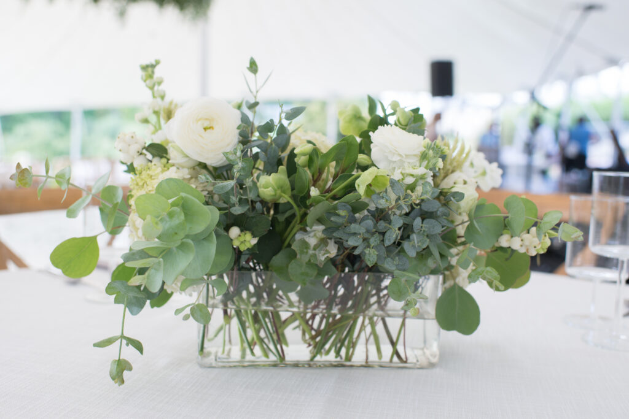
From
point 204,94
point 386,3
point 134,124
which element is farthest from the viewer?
point 134,124

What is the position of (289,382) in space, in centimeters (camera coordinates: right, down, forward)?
(-3, 19, 51)

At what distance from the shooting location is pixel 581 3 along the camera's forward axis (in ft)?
15.0

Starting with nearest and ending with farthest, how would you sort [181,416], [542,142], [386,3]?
[181,416] → [386,3] → [542,142]

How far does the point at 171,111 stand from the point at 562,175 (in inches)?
288

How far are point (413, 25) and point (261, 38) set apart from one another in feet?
6.66

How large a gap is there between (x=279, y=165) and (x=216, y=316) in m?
0.18

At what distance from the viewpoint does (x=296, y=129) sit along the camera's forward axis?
503 millimetres

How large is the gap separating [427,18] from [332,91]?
1.55 metres

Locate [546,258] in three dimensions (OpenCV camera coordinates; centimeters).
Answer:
(111, 24, 228)

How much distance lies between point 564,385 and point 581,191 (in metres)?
6.57

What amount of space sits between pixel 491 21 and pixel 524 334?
19.0 feet

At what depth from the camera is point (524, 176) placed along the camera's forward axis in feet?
27.6

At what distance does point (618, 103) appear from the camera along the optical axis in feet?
21.9

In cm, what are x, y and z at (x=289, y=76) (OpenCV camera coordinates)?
(-34, -183, 657)

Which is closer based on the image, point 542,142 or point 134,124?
point 542,142

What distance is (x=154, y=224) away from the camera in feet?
1.15

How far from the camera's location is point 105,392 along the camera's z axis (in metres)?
0.48

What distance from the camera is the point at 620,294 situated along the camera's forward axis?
68 centimetres

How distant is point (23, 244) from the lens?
3.36 metres

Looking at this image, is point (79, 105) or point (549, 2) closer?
point (549, 2)

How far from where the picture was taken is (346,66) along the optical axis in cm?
664

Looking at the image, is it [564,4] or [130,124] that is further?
[130,124]
